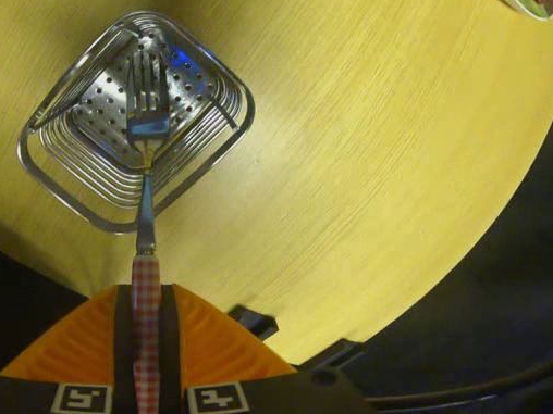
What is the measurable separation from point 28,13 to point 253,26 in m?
0.159

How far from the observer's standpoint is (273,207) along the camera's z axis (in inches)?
10.95

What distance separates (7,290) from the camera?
255 millimetres

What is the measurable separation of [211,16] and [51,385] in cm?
23.6

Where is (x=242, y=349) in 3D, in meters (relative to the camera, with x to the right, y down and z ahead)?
(-0.007, 0.051, 0.104)

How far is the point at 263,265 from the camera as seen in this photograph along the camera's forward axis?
30.7 cm

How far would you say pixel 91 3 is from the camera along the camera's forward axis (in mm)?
174

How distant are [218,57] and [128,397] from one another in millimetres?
219

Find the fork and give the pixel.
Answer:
[146, 202]

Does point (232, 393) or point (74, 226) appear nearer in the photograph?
point (232, 393)

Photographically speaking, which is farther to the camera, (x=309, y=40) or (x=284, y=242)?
(x=284, y=242)

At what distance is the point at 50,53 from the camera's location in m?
0.183

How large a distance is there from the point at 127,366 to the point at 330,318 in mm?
317

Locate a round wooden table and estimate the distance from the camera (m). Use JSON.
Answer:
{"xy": [316, 72], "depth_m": 0.235}

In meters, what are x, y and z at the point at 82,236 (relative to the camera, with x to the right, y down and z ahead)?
(-0.157, 0.033, 0.264)

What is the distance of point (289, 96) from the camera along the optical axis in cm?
23.8

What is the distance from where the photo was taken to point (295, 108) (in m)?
0.244

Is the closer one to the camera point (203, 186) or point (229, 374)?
point (229, 374)

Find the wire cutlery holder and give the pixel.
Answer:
[107,95]

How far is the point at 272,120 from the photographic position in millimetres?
243
